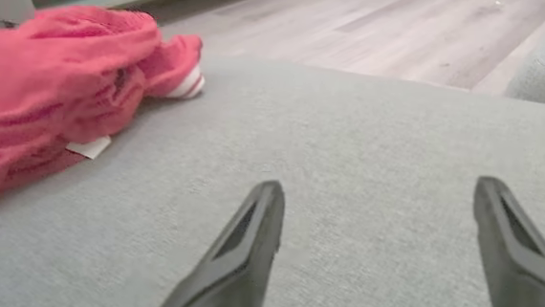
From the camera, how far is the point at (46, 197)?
35.5 cm

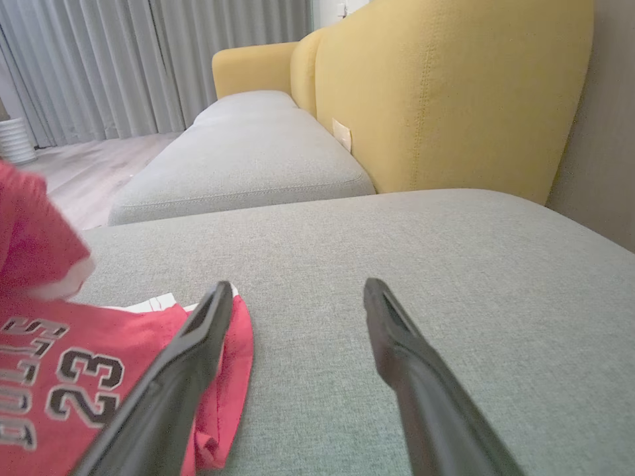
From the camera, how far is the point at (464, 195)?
48.1 cm

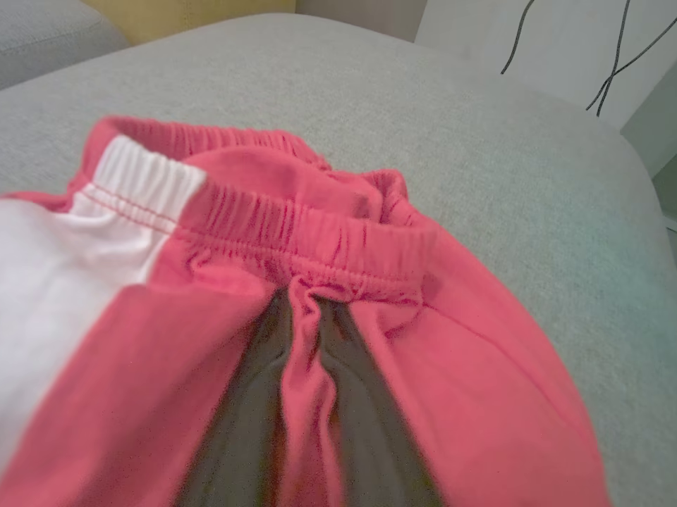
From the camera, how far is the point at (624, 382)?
16.2 cm

